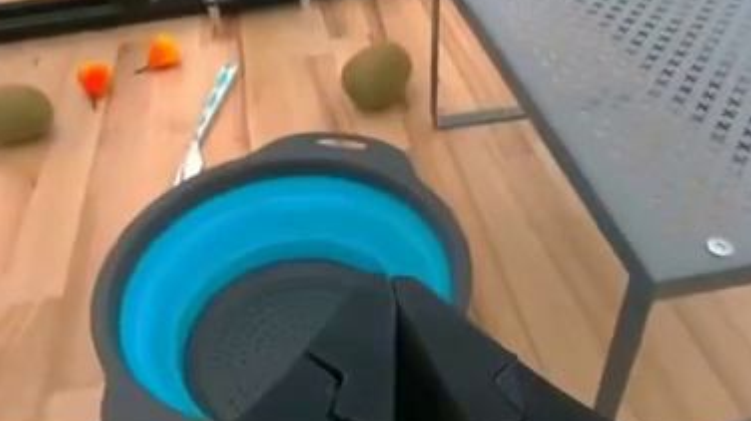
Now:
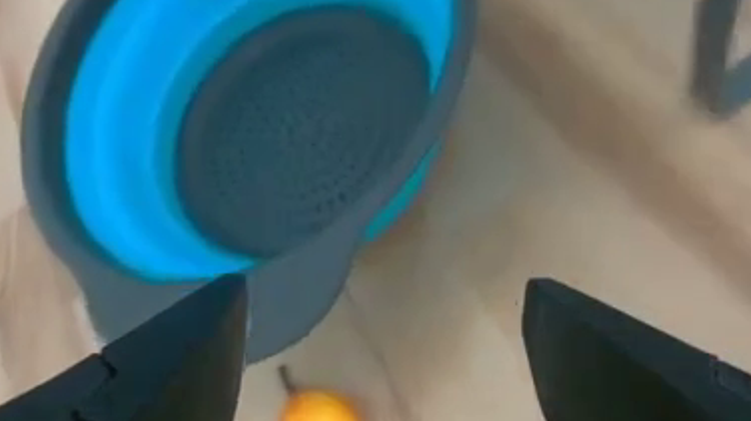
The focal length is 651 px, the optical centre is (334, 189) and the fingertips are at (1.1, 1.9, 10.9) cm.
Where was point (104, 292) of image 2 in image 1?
[122, 393]
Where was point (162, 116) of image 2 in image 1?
[202, 288]
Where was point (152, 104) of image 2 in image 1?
[199, 276]
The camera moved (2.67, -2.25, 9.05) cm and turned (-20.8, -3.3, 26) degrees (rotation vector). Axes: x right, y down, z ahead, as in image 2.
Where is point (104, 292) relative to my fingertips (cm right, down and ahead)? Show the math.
In image 1: (122, 393)
Lens distortion: small
Without the rotation = (122, 393) rotated by (20.8, 3.3, -26) degrees = (225, 215)
Shift in x = 225 − 104 = 121 px
Pixels from centre = 225 − 334 = -109 px
Depth = (focal length × move right − pixels from centre × move ahead) / shift = (651 × 2.67 − (-109) × 9.05) / 121 = (1738.17 − (-986.45)) / 121 = 2724.62 / 121 = 22.5 cm
Right of the camera = (x − centre x) × depth / focal length = (104 − 334) × 22.5 / 651 = -7.9 cm
Down from the camera = (y − centre y) × depth / focal length = (292 − 189) × 22.5 / 651 = 3.6 cm
Offset = (right, down, depth) − fingertips = (-7.9, 3.6, 22.5) − (1.1, 1.9, 10.9) = (-9.0, 1.7, 11.6) cm
Between the fingers? no
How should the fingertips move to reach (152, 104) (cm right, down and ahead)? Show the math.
In image 1: (199, 276)
Lens distortion: small
Without the rotation = (199, 276) rotated by (20.8, 3.3, -26) degrees = (235, 87)
Shift in x = 235 − 152 = 83 px
Pixels from centre = 235 − 334 = -99 px
Depth = (focal length × move right − pixels from centre × move ahead) / shift = (651 × 2.67 − (-99) × 9.05) / 83 = (1738.17 − (-895.95)) / 83 = 2634.12 / 83 = 31.7 cm
Right of the camera = (x − centre x) × depth / focal length = (152 − 334) × 31.7 / 651 = -8.9 cm
Down from the camera = (y − centre y) × depth / focal length = (104 − 189) × 31.7 / 651 = -4.1 cm
Offset = (right, down, depth) − fingertips = (-8.9, -4.1, 31.7) − (1.1, 1.9, 10.9) = (-10.0, -6.0, 20.8) cm
Between the fingers? no
